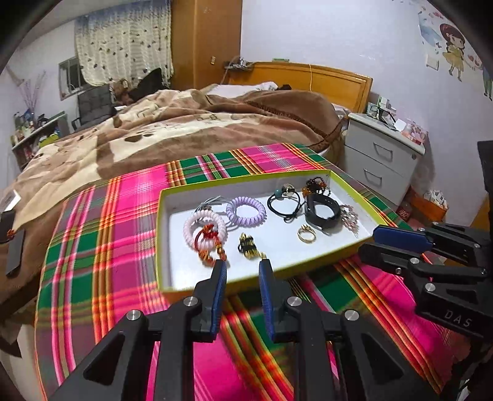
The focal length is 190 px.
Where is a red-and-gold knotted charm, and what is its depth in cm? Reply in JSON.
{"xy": [209, 247], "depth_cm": 20.5}
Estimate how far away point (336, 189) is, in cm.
29.8
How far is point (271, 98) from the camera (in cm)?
85.8
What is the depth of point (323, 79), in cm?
100.2
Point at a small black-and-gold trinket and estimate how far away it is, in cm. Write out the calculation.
Location: (248, 247)
Opposite edges: (240, 236), (255, 258)
Size in pixels = √((255 - 240)² + (258 - 236)²) = 27 px
Physical size ≈ 3.0 cm
Depth = focal length × physical size / size in pixels = 190 × 3.0 / 27 = 21.1 cm
